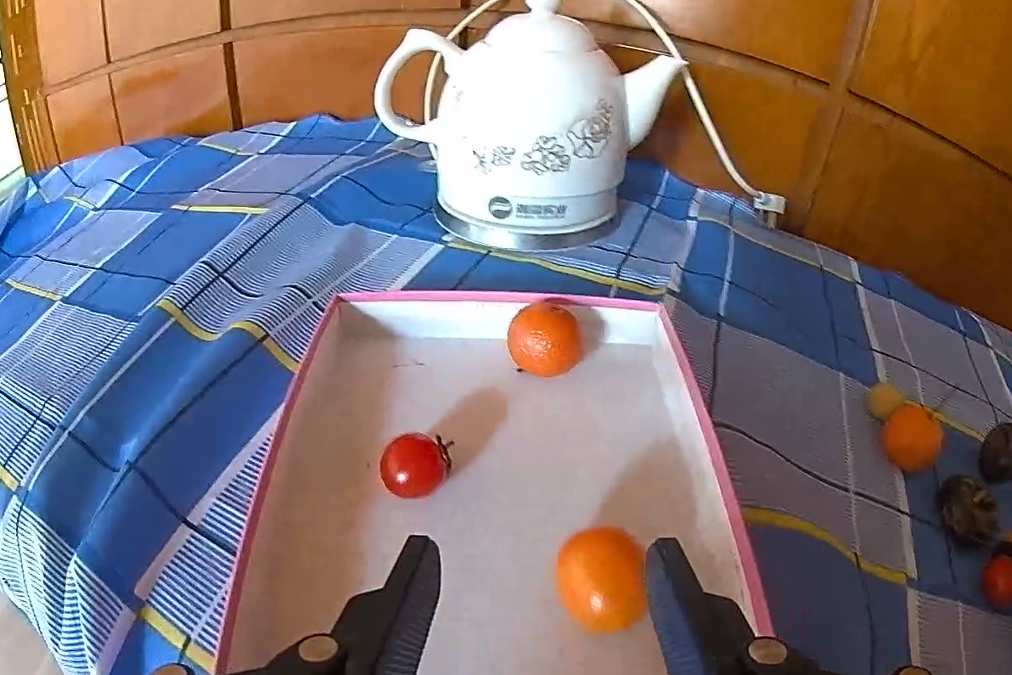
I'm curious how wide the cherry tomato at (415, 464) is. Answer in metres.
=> ~0.031 metres.
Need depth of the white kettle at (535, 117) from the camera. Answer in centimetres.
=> ~30.6 centimetres.
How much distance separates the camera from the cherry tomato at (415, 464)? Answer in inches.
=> ~8.1 inches.
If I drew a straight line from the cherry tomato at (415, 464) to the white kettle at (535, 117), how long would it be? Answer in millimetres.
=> ~243 millimetres.
